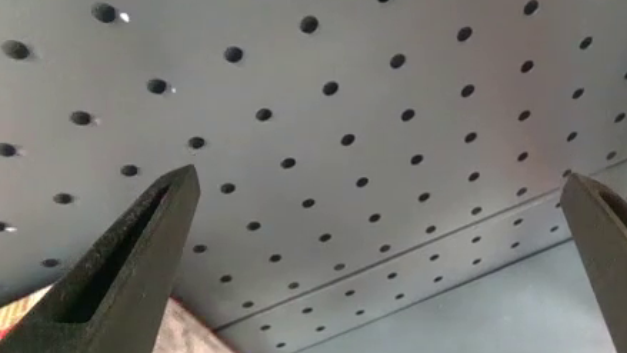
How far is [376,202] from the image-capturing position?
209 millimetres

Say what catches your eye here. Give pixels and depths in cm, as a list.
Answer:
- pegboard (359,79): 16.6 cm

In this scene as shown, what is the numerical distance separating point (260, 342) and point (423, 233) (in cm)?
10.7

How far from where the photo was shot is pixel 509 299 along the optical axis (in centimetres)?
26.3

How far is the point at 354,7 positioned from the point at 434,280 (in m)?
0.171

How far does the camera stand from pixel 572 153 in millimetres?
222

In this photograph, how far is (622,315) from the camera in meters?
0.093

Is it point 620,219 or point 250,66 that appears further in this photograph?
point 250,66

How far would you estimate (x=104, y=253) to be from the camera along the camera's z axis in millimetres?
95

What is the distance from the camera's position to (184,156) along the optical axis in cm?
16.5

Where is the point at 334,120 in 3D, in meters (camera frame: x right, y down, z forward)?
(0.008, -0.020, 0.174)

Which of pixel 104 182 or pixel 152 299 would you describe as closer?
pixel 152 299

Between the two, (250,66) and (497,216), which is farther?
(497,216)

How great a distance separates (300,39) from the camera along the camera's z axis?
0.150m

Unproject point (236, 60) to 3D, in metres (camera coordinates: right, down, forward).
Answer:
(-0.023, -0.035, 0.149)

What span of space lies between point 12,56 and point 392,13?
108mm

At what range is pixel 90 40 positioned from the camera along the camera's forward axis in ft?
0.435
